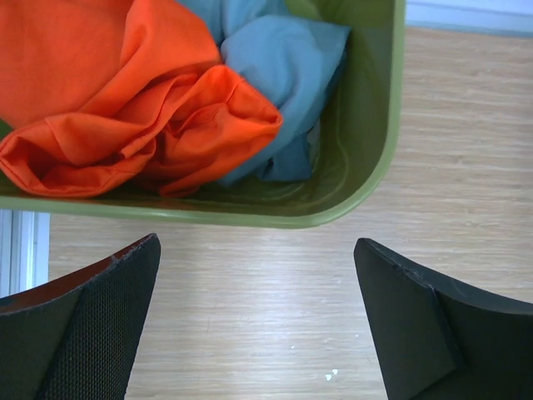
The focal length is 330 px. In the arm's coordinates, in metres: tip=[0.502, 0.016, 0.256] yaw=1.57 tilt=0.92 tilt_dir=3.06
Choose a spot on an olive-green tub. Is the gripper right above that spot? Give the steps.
Olive-green tub: at (366, 184)
Spot straight below the gripper: (242, 224)
Gap right in the picture ≈ 0.077 m
Gap up in the picture ≈ 0.032 m
Picture right, in the arm's axes = (cos(yaw), sin(yaw)) = (cos(1.57), sin(1.57)) = (0.001, 1.000)
Picture up, in the arm's axes = (-sin(yaw), cos(yaw)) = (-1.000, 0.001)
Move = gap right * picture right + gap up * picture up = 0.077 * (0.001, 1.000) + 0.032 * (-1.000, 0.001) = (-0.032, 0.077) m
Target = tip + move = (0.502, 0.016) + (-0.032, 0.077) = (0.470, 0.093) m
Distance to move = sqrt((-0.032)^2 + 0.077^2) = 0.083 m
Lined up (within 0.02 m)? 0.083 >= 0.02, so no
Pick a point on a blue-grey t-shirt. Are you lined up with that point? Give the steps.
Blue-grey t-shirt: at (283, 58)
Spot straight below the gripper: (242, 224)
Gap right in the picture ≈ 0.031 m
Gap up in the picture ≈ 0.145 m
Picture right, in the arm's axes = (cos(yaw), sin(yaw)) = (cos(1.57), sin(1.57)) = (0.001, 1.000)
Picture up, in the arm's axes = (-sin(yaw), cos(yaw)) = (-1.000, 0.001)
Move = gap right * picture right + gap up * picture up = 0.031 * (0.001, 1.000) + 0.145 * (-1.000, 0.001) = (-0.145, 0.031) m
Target = tip + move = (0.502, 0.016) + (-0.145, 0.031) = (0.357, 0.047) m
Distance to move = sqrt((-0.145)^2 + 0.031^2) = 0.148 m
Lined up (within 0.02 m)? 0.148 >= 0.02, so no
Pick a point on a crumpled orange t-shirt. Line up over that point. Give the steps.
Crumpled orange t-shirt: at (126, 100)
Spot straight below the gripper: (242, 224)
Gap right in the picture ≈ -0.097 m
Gap up in the picture ≈ 0.104 m
Picture right, in the arm's axes = (cos(yaw), sin(yaw)) = (cos(1.57), sin(1.57)) = (0.001, 1.000)
Picture up, in the arm's axes = (-sin(yaw), cos(yaw)) = (-1.000, 0.001)
Move = gap right * picture right + gap up * picture up = -0.097 * (0.001, 1.000) + 0.104 * (-1.000, 0.001) = (-0.104, -0.097) m
Target = tip + move = (0.502, 0.016) + (-0.104, -0.097) = (0.398, -0.081) m
Distance to move = sqrt((-0.104)^2 + (-0.097)^2) = 0.142 m
Lined up before the move (within 0.02 m)? 0.142 >= 0.02, so no
